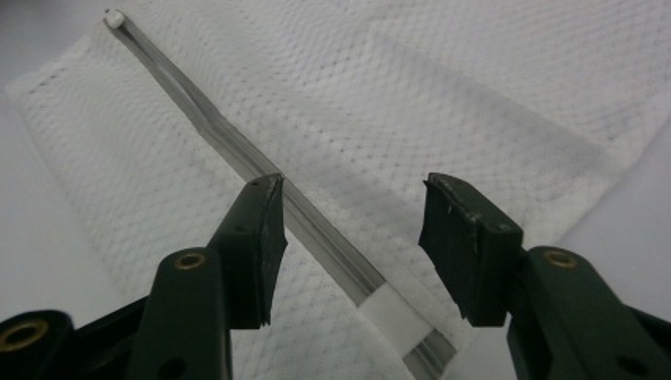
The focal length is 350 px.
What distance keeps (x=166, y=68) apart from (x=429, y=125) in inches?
6.33

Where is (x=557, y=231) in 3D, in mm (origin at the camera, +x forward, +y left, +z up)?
(138, -90, -17)

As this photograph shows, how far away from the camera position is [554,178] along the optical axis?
0.148 m

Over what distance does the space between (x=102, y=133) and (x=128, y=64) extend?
0.052 meters

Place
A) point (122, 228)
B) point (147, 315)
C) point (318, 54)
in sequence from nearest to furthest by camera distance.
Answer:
point (147, 315)
point (122, 228)
point (318, 54)

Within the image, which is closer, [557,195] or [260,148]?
[557,195]

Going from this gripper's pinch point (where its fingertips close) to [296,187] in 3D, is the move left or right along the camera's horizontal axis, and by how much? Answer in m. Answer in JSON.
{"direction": "left", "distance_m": 0.027}

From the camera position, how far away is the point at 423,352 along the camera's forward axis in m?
0.127

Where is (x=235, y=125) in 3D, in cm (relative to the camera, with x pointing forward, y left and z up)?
(18.3, 5.3, 3.4)

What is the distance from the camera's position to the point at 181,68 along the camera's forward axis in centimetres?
20.7

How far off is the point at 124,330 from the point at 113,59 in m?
0.220

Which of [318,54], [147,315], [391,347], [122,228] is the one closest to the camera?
[147,315]

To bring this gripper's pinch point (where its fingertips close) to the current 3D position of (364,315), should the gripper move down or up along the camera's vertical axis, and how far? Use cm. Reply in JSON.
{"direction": "down", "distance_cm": 4.3}

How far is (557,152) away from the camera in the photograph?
0.152 meters

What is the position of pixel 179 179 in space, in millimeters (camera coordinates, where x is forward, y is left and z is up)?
(176, 79, 5)

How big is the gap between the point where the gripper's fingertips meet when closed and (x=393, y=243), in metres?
0.040

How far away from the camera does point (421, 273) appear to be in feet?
0.456

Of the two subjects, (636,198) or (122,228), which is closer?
(636,198)

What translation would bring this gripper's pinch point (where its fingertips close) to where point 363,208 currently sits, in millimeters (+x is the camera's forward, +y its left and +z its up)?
(42, -4, -2)

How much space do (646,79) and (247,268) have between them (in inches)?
7.90

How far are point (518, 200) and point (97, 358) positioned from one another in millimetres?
149

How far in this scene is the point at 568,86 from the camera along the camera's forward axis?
16.6 cm

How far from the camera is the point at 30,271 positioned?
6.55 inches

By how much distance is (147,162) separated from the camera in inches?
7.21

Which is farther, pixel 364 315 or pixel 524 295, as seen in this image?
pixel 364 315

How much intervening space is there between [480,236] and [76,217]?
0.637ft

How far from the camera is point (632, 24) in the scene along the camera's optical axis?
0.175 meters
